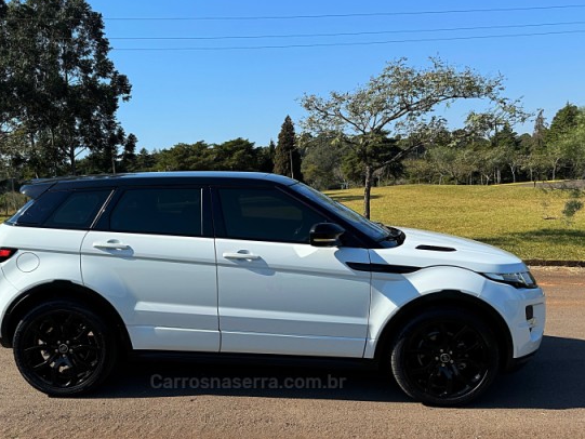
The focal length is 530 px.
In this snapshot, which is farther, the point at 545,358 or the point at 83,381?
the point at 545,358

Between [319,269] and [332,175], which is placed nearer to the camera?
[319,269]

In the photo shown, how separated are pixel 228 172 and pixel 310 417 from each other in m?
2.08

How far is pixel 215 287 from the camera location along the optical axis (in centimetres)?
400

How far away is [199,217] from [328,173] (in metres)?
70.0

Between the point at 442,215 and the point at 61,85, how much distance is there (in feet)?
82.4

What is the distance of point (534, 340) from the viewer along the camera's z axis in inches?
161

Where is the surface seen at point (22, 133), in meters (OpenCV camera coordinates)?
(-7.83, -2.49, 14.98)

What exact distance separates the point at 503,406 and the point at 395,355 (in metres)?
0.92

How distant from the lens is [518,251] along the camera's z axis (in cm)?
1247

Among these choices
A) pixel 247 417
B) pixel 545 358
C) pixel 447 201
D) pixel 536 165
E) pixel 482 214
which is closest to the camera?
pixel 247 417

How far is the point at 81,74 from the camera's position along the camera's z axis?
40.7 m

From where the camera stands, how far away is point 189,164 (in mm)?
72506

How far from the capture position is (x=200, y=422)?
3.67 meters

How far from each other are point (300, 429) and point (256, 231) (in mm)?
1471

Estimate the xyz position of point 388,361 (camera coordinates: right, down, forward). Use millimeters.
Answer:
(724, 1082, 4084)

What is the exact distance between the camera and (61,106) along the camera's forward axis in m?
35.2

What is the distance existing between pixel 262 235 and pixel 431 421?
180 centimetres

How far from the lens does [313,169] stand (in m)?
72.1

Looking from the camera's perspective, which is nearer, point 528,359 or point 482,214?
point 528,359

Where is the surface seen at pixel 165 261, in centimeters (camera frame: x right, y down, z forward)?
(-97, 32, 402)

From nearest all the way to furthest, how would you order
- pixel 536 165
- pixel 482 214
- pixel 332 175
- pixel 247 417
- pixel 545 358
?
pixel 247 417, pixel 545 358, pixel 536 165, pixel 482 214, pixel 332 175

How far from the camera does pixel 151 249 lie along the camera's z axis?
13.2 ft
